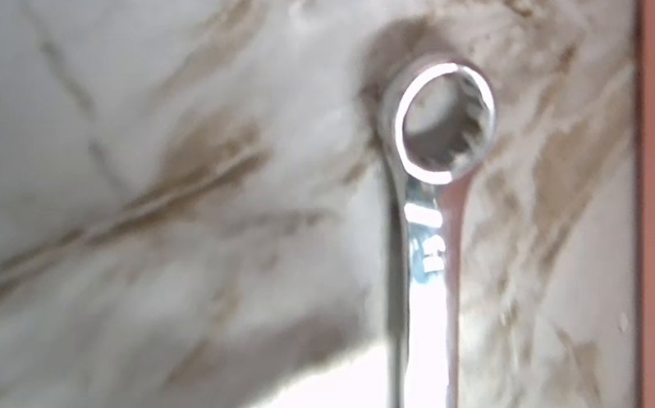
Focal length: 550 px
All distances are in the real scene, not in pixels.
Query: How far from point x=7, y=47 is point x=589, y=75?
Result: 11 cm
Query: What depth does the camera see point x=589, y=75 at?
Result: 11 cm
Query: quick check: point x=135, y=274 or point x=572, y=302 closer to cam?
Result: point x=135, y=274
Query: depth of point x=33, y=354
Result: 10 cm
